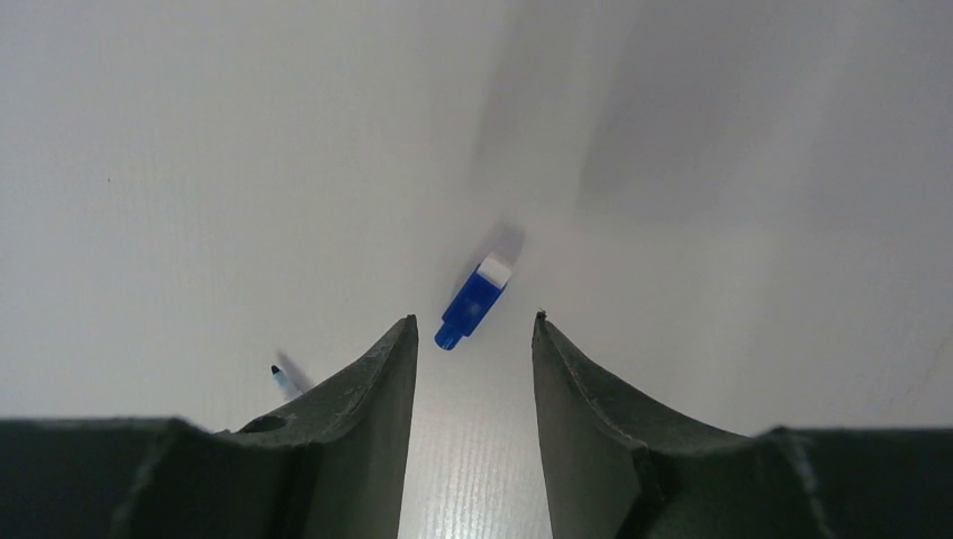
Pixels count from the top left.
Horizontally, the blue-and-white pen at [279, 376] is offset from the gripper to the left.
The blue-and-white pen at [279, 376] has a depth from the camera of 21.5 cm.
